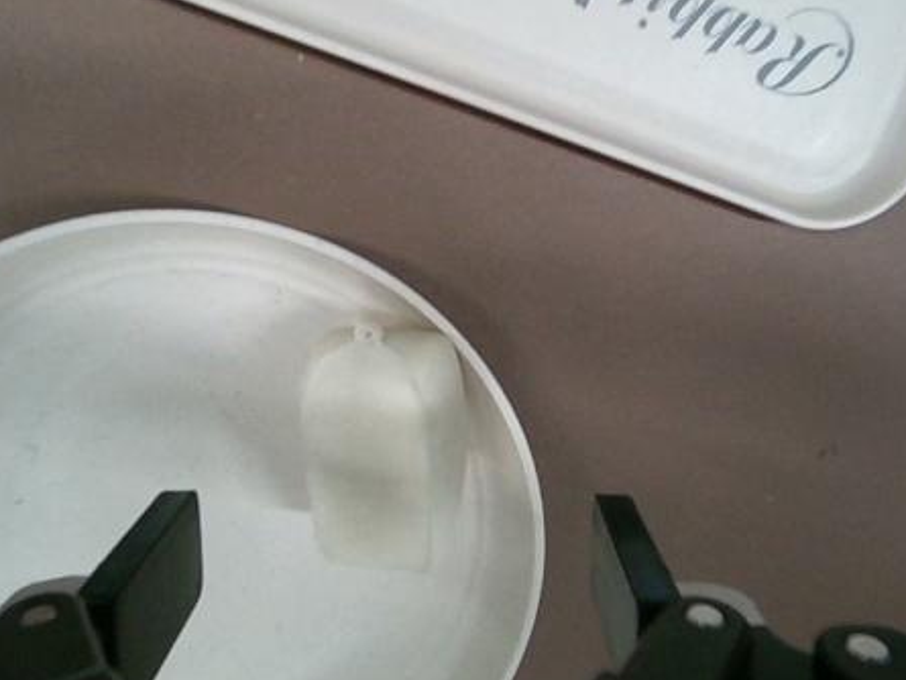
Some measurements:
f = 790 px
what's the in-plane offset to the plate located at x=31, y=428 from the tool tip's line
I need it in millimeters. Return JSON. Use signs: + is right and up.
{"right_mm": -104, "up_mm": 9}
